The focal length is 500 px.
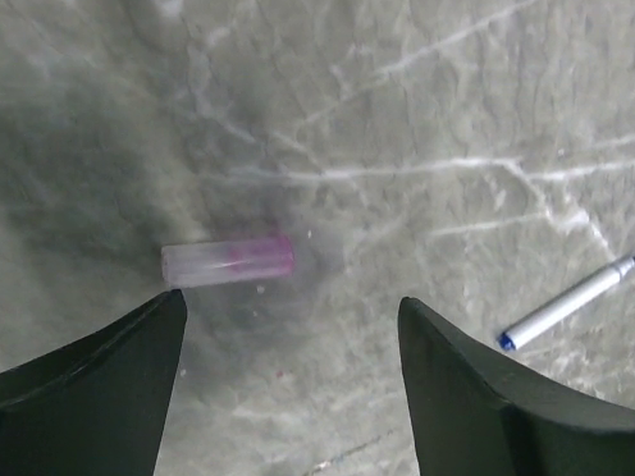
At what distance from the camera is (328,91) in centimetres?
13.7

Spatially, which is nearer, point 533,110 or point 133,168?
point 133,168

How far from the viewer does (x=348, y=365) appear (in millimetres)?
222

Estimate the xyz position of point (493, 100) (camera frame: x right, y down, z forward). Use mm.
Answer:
(57, -45, 164)

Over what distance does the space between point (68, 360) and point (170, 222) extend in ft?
0.19

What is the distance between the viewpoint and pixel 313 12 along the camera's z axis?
0.12 m

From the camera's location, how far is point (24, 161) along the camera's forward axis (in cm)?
11.6

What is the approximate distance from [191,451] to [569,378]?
0.864 feet

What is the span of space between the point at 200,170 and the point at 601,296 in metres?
0.25

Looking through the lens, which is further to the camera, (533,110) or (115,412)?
(533,110)

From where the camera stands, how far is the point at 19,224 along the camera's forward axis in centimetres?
12.5

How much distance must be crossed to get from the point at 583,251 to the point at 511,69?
126mm

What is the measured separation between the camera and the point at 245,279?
0.535 feet

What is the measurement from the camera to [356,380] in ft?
0.76

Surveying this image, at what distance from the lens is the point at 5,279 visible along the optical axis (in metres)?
0.13

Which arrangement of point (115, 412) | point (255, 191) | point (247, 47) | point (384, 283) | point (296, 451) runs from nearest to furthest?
point (115, 412), point (247, 47), point (255, 191), point (384, 283), point (296, 451)

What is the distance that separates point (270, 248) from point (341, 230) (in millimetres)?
27

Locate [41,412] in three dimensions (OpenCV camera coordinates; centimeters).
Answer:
(-4.0, 2.5, 7.1)

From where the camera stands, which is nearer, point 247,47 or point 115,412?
point 115,412

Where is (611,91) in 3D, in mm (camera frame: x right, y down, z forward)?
(108, -54, 184)

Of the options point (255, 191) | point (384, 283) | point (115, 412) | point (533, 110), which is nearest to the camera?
point (115, 412)

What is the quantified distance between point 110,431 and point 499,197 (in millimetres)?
158

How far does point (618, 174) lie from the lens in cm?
21.9
